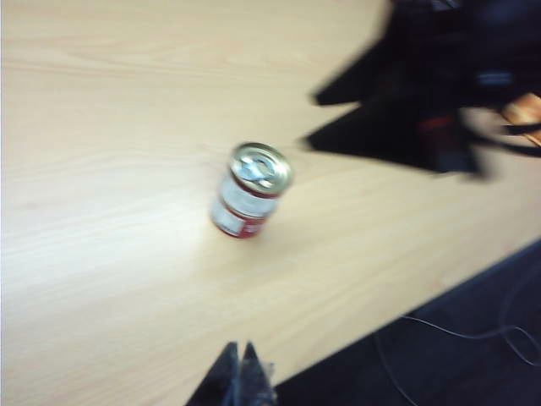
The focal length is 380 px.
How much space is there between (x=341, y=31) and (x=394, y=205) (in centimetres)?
42.4

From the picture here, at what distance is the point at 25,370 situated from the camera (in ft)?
0.786

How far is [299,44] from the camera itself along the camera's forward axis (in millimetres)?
646

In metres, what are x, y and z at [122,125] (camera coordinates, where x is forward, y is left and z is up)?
(0.390, 0.157, 0.079)

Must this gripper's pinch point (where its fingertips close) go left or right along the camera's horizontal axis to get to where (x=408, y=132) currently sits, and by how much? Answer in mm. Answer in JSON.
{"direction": "right", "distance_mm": 80}

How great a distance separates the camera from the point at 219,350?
293mm

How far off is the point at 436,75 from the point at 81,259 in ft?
0.901

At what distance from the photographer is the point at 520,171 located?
26.70 inches

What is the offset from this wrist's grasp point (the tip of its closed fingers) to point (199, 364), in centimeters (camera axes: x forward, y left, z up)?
(18.6, 4.7, -8.0)

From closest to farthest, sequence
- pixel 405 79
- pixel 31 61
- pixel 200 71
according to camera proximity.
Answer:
pixel 405 79, pixel 31 61, pixel 200 71

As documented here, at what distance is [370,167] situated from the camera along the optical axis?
1.683 ft

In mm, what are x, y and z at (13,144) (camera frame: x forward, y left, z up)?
(330, 226, 51)

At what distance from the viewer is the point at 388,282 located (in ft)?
1.312

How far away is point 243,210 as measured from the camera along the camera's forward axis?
33.1 centimetres

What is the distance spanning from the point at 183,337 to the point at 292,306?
99 mm

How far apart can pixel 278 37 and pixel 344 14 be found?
0.826 feet

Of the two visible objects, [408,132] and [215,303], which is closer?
[408,132]

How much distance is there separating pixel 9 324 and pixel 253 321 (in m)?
0.169

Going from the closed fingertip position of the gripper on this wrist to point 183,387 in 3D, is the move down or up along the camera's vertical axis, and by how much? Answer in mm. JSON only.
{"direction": "down", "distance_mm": 90}

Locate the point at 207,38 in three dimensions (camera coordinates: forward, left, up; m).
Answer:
(0.545, 0.099, 0.234)

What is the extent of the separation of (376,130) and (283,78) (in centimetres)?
37.2

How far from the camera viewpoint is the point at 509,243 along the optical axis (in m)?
0.529

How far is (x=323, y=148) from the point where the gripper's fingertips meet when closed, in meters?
0.177

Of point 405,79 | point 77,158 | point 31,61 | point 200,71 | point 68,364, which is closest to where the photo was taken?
point 405,79

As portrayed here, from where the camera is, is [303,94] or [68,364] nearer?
[68,364]

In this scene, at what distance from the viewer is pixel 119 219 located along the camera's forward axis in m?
0.326

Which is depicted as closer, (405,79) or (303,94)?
(405,79)
